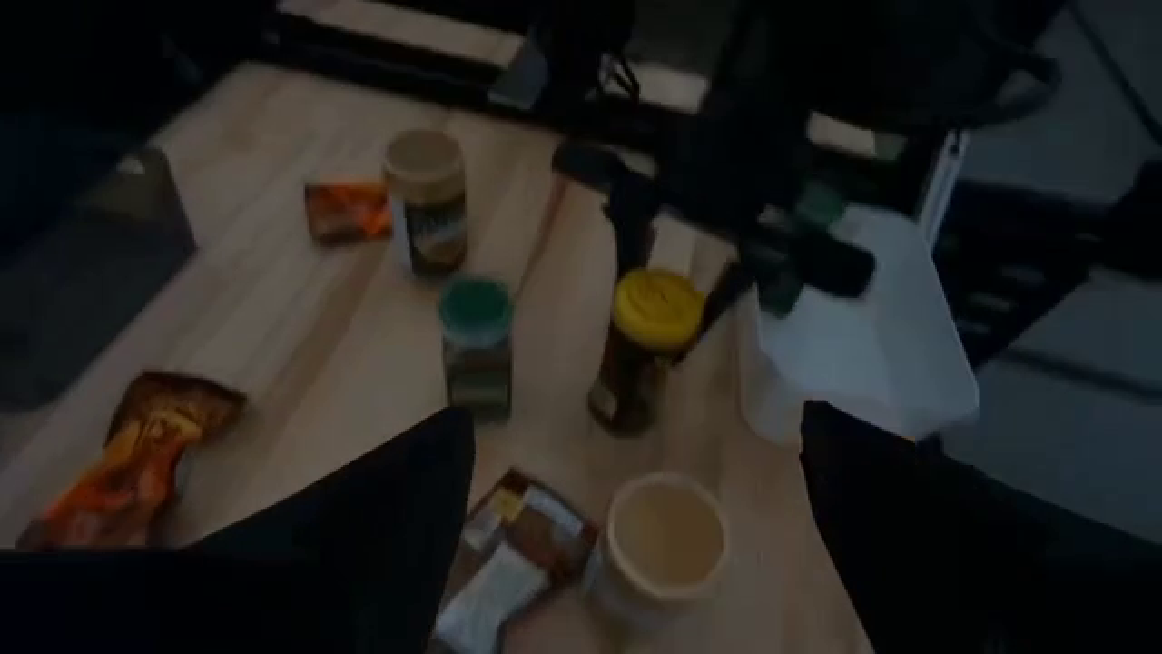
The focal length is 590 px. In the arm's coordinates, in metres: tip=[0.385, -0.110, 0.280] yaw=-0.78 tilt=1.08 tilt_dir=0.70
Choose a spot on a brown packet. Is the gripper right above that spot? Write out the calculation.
Brown packet: at (527, 536)
Going straight down, the gripper lands: below the image
Error right in the image ≈ -0.005 m
Error up in the image ≈ 0.085 m
Image right, in the arm's axes = (cos(yaw), sin(yaw)) = (cos(-0.78), sin(-0.78)) = (0.711, -0.703)
Image up, in the arm's axes = (-sin(yaw), cos(yaw)) = (0.703, 0.711)
Move = error right · image right + error up · image up = -0.005 · (0.711, -0.703) + 0.085 · (0.703, 0.711) = (0.056, 0.064) m
Target = tip + move = (0.385, -0.110) + (0.056, 0.064) = (0.441, -0.046) m
Length of the move = √(0.056² + 0.064²) = 0.085 m
Lined up (within 0.02 m)? 0.085 ≥ 0.02, so no
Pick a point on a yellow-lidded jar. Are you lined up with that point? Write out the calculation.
Yellow-lidded jar: at (659, 302)
Going straight down, the gripper lands: below the image
Error right in the image ≈ 0.050 m
Error up in the image ≈ 0.164 m
Image right, in the arm's axes = (cos(yaw), sin(yaw)) = (cos(-0.78), sin(-0.78)) = (0.711, -0.703)
Image up, in the arm's axes = (-sin(yaw), cos(yaw)) = (0.703, 0.711)
Move = error right · image right + error up · image up = 0.050 · (0.711, -0.703) + 0.164 · (0.703, 0.711) = (0.151, 0.081) m
Target = tip + move = (0.385, -0.110) + (0.151, 0.081) = (0.536, -0.029) m
Length of the move = √(0.151² + 0.081²) = 0.171 m
Lined up (within 0.02 m)? 0.171 ≥ 0.02, so no
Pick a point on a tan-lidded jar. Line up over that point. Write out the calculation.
Tan-lidded jar: at (422, 157)
Going straight down, the gripper lands: below the image
Error right in the image ≈ -0.103 m
Error up in the image ≈ 0.307 m
Image right, in the arm's axes = (cos(yaw), sin(yaw)) = (cos(-0.78), sin(-0.78)) = (0.711, -0.703)
Image up, in the arm's axes = (-sin(yaw), cos(yaw)) = (0.703, 0.711)
Move = error right · image right + error up · image up = -0.103 · (0.711, -0.703) + 0.307 · (0.703, 0.711) = (0.143, 0.291) m
Target = tip + move = (0.385, -0.110) + (0.143, 0.291) = (0.528, 0.181) m
Length of the move = √(0.143² + 0.291²) = 0.324 m
Already lined up (within 0.02 m)? 0.324 ≥ 0.02, so no
